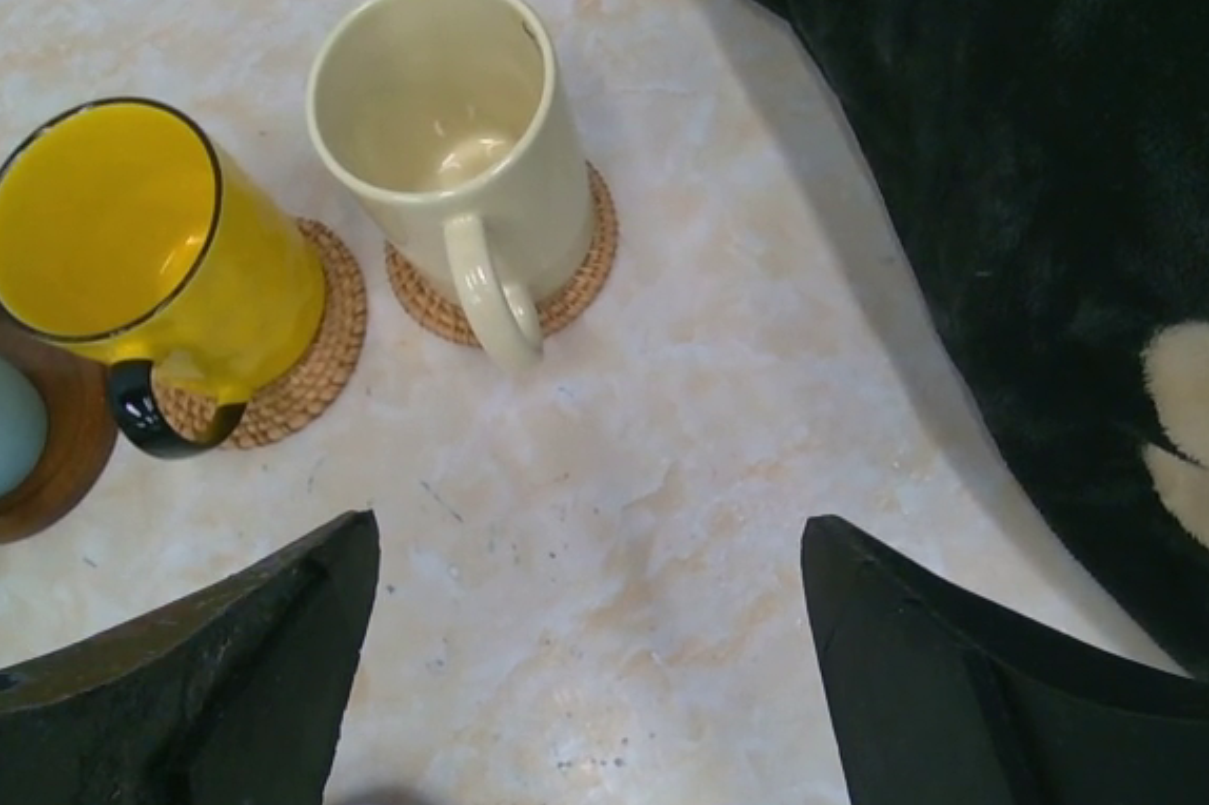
Query: So how far away from us is the yellow cup in this picture (cm)? Tell me briefly.
Result: 32.5 centimeters or so.
Query: Am I right that the yellow cup is wider than 10 centimeters? True or false?
Result: False
